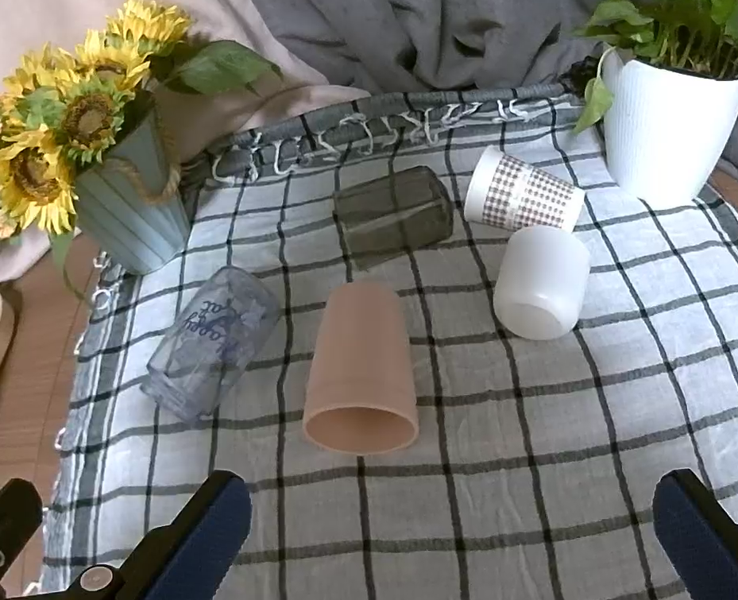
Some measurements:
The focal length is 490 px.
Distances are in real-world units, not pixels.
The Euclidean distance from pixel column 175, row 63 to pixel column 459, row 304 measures 37 centimetres.
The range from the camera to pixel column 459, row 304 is 40 centimetres.
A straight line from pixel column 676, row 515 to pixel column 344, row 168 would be 52 centimetres long.
